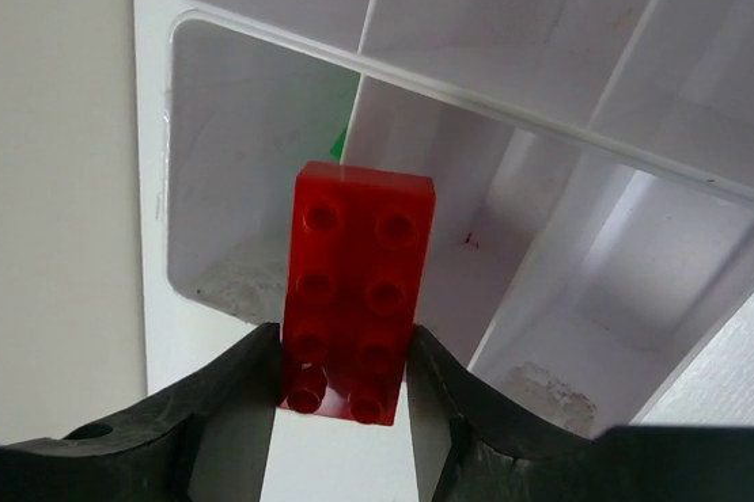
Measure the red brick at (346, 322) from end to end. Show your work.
Actual size ≈ 6.8 cm
Edges: (332, 417), (369, 168)
Apparent size = √((369 - 332)² + (417 - 168)²) = 252 px
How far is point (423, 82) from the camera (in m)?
0.123
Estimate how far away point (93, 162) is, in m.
0.408
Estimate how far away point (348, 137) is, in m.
0.137
